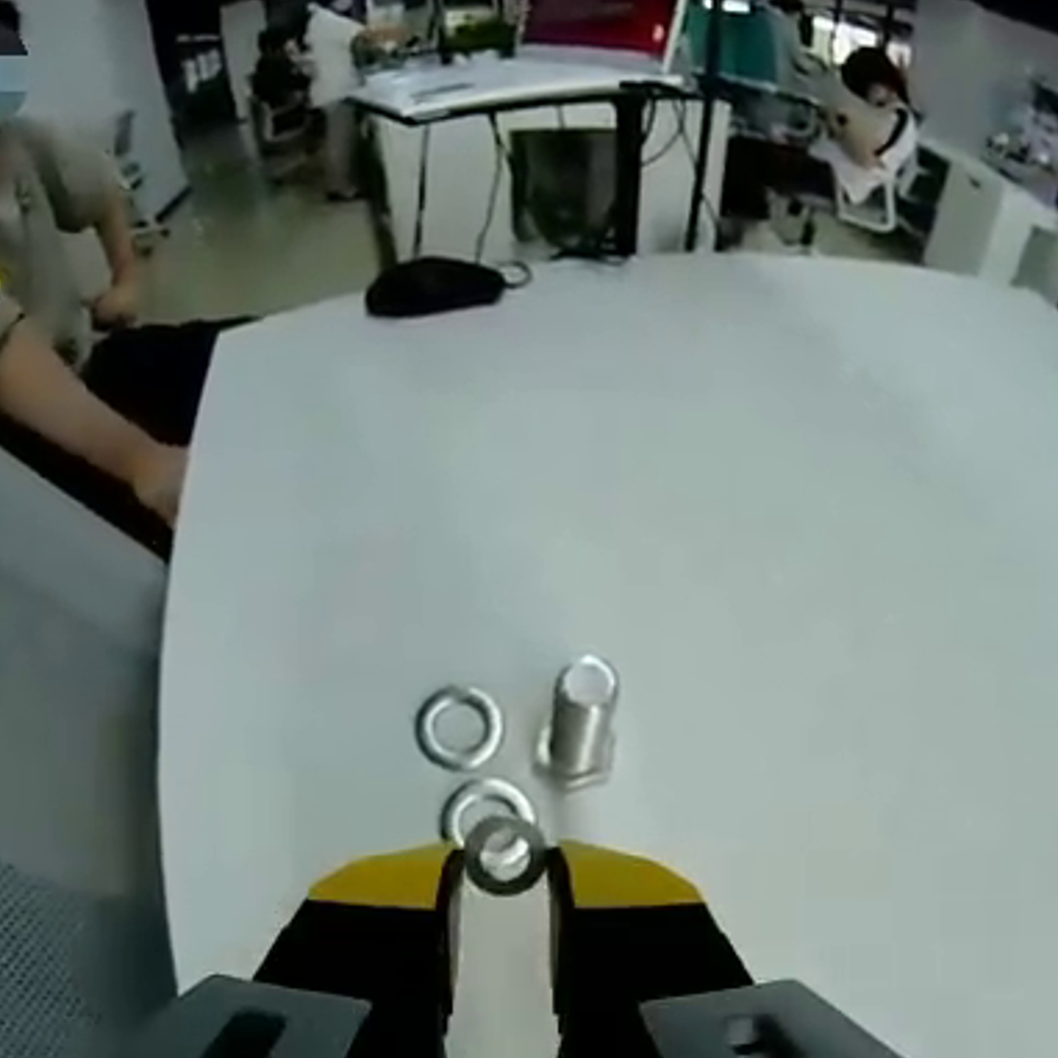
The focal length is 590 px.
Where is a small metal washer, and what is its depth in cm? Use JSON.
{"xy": [456, 698], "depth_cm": 23.9}
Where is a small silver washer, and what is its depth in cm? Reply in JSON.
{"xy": [506, 798], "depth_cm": 21.2}
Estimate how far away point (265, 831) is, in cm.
20.9
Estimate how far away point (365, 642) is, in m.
0.26
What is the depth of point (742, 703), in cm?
22.7
